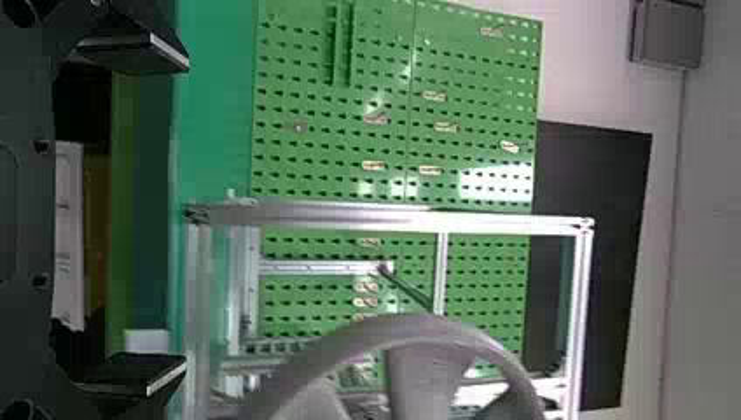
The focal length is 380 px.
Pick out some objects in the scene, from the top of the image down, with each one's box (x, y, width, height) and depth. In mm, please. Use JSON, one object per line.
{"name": "gray wall box", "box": [631, 0, 73, 70], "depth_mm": 1608}
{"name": "green perforated pegboard", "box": [252, 0, 290, 352], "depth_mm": 1274}
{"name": "black flat panel", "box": [528, 122, 124, 288], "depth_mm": 1558}
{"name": "aluminum profile frame", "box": [185, 200, 409, 220], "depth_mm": 351}

